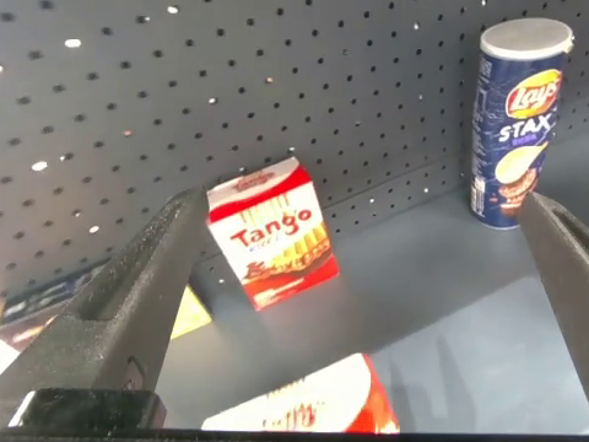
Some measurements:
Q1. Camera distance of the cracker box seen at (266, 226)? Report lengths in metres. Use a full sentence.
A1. From the lens, the cracker box seen at (266, 226) is about 0.379 metres away.

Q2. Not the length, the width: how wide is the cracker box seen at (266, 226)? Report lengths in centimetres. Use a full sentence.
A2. A gripper closing on the cracker box seen at (266, 226) needs an opening of about 10.1 centimetres.

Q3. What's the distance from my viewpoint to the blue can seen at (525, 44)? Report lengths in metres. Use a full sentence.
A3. Measured from the camera, the blue can seen at (525, 44) is 0.337 metres away.

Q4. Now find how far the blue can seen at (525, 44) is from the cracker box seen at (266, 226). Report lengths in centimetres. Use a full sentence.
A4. As the crow flies, the cracker box seen at (266, 226) to the blue can seen at (525, 44) is 27.5 centimetres.

